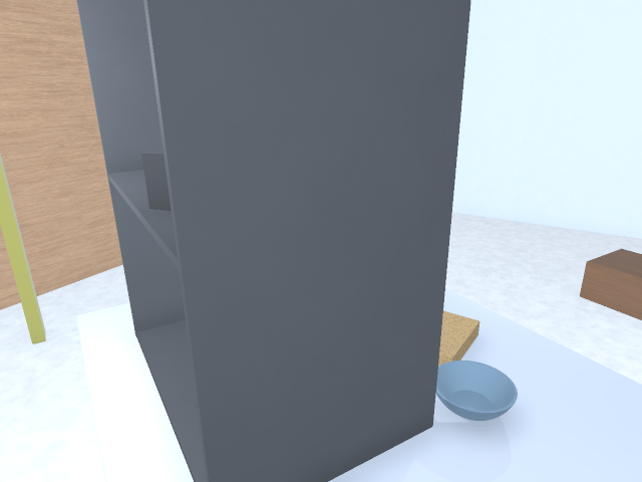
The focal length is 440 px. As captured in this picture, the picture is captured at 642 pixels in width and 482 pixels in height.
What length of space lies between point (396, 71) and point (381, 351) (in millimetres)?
282

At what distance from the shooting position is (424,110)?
41.6cm

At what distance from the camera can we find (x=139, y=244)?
2.423 ft

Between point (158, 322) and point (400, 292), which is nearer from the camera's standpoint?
point (400, 292)

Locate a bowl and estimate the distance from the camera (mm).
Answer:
(474, 390), 629 mm

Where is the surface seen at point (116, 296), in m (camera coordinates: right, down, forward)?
(-1.224, 0.334, 2.663)

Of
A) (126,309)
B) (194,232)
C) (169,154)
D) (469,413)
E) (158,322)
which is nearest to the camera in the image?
(169,154)

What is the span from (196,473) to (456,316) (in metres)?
0.488

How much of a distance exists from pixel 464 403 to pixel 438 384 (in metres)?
0.041

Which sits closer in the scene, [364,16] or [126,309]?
[364,16]

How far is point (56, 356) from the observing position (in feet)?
6.820

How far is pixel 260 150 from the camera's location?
0.342m

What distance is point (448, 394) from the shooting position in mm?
620

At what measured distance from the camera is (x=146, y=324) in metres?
0.784

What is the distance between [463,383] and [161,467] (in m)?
0.413

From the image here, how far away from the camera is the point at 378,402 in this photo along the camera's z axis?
0.501 m

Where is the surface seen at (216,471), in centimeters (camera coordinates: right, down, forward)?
(-9.6, 21.1, 40.8)

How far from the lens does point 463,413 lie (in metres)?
0.555
